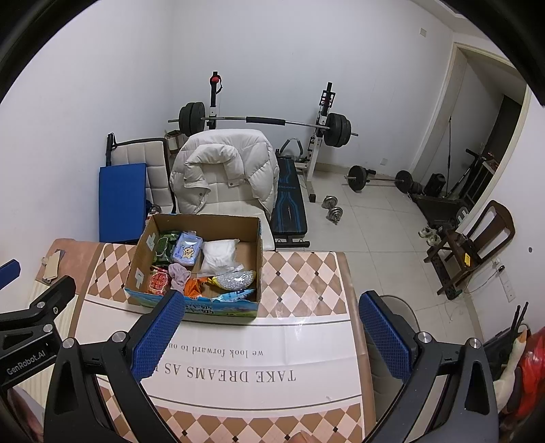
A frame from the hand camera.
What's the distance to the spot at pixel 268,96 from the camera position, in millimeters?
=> About 1670 millimeters.
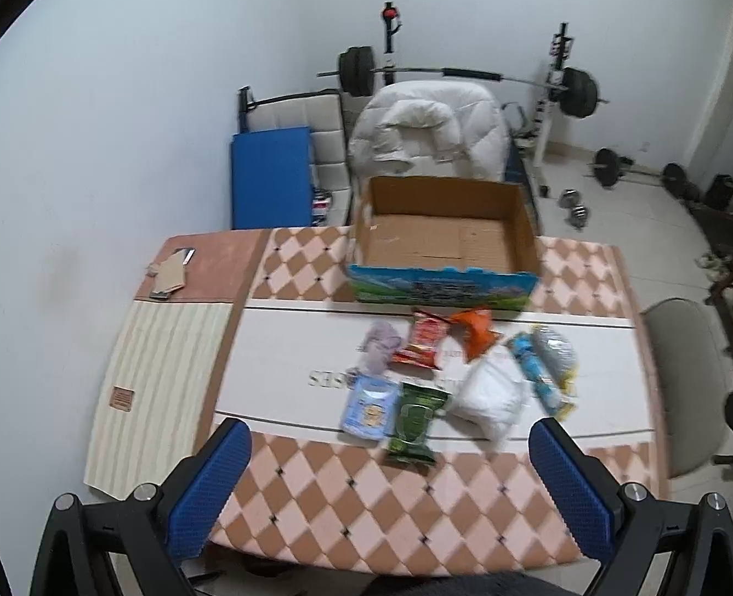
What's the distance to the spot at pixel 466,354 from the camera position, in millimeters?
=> About 556 millimeters.
